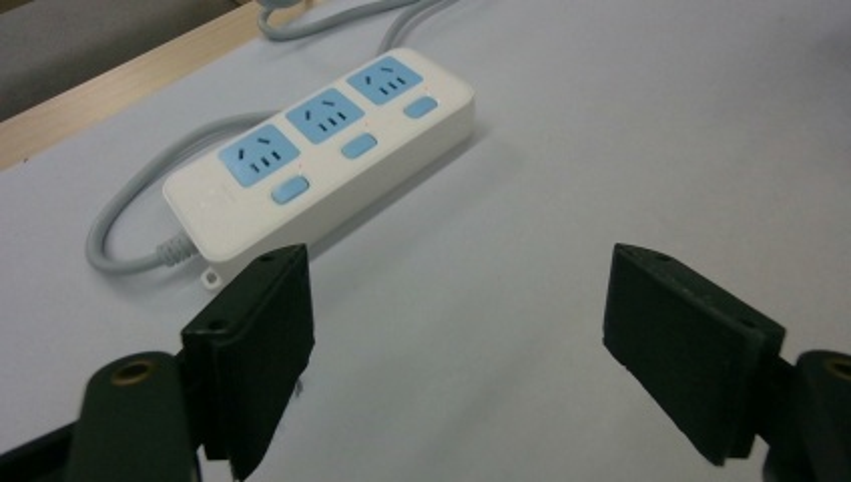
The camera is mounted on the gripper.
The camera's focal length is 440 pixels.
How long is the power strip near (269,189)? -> 6.5 in
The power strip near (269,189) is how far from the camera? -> 8.4 in
